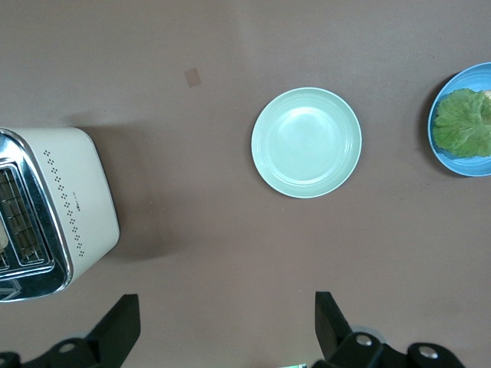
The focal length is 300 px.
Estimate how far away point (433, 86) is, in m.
0.535
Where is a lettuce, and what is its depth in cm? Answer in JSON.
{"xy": [462, 122], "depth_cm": 50.8}
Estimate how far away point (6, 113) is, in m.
0.556
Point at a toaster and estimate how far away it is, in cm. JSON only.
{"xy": [58, 224], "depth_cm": 41.5}
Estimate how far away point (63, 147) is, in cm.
46.0
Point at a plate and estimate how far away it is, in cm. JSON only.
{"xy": [308, 132], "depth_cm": 54.7}
